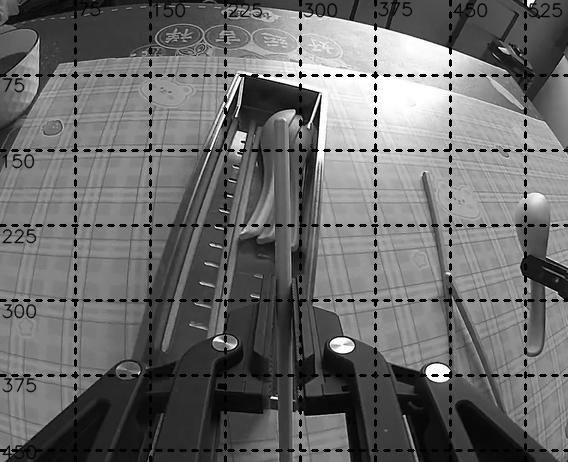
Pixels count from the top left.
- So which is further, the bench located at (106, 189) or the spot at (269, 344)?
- I'd go with the bench located at (106, 189).
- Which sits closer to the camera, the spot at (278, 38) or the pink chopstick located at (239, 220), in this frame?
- It's the pink chopstick located at (239, 220).
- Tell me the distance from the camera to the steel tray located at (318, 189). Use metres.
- 0.23 m or so.
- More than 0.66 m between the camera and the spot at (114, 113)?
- No
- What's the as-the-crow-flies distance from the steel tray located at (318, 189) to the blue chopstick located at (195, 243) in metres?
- Somewhere around 0.10 m.
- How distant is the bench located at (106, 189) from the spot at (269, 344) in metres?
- 0.23 m
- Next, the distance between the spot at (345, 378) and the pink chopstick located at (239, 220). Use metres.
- Somewhere around 0.19 m.
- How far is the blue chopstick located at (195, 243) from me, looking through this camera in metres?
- Maybe 0.23 m.
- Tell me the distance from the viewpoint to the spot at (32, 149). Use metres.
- Close to 0.24 m.
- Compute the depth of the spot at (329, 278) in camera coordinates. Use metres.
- Its depth is about 0.24 m.
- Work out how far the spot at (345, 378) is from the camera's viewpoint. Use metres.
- The depth is 0.07 m.
